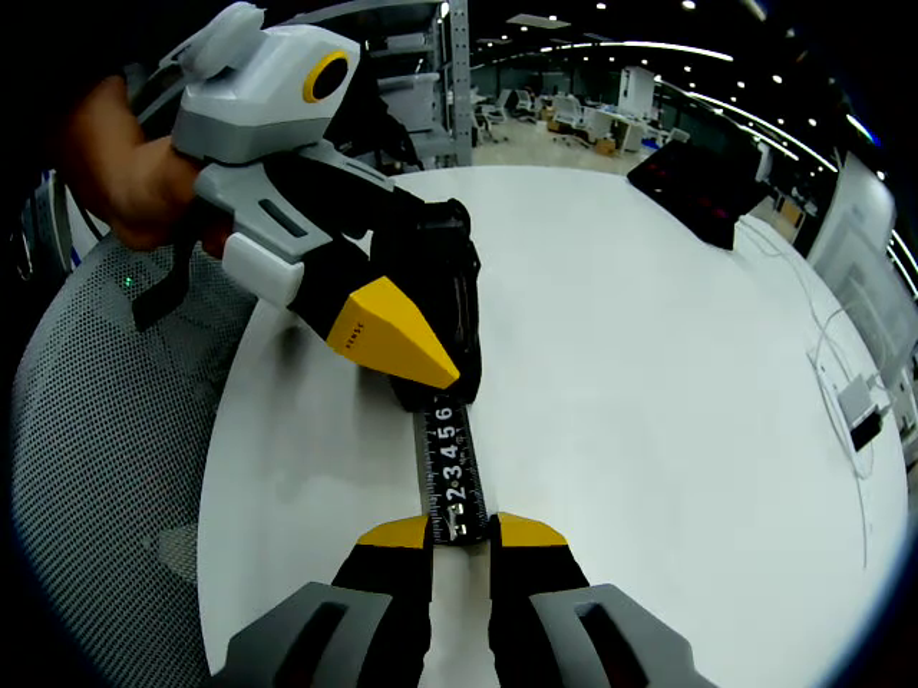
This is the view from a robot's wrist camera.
Is the tape measure's width bigger than 5 cm?
a. Yes
b. No
-> b. No
